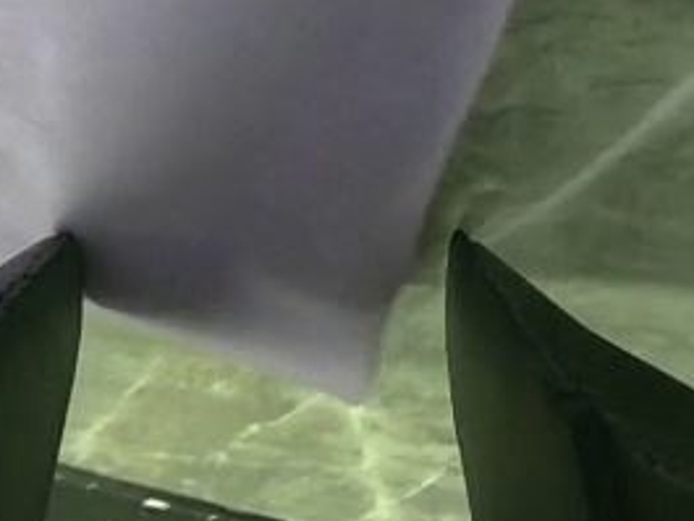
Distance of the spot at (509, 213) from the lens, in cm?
roughly 14.5 centimeters
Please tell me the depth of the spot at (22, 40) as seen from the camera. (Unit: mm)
roughly 128 millimeters
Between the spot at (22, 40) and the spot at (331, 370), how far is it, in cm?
roughly 7.9 centimeters
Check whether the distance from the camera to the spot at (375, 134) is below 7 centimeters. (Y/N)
N
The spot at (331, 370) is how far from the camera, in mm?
roughly 178 millimeters
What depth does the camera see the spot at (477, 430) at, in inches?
roughly 4.9 inches
